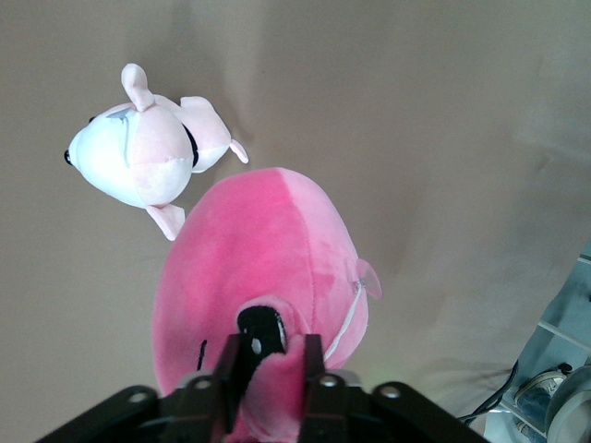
Measure the straight-line distance from the small pale pink-and-white plush at (139,152) to the spot at (318,351).
~0.262 m.
Measure the straight-line distance from the spot at (415,299) to the spot at (447,177).
~0.232 m.
Measure the straight-line distance from the spot at (231,367) to the spot at (488,345).
~0.760 m.
Measure the straight-line distance from the spot at (57,357) to the spot at (116,269).
~0.206 m.
What's the range from the camera to the spot at (116,269)?
~0.547 m.
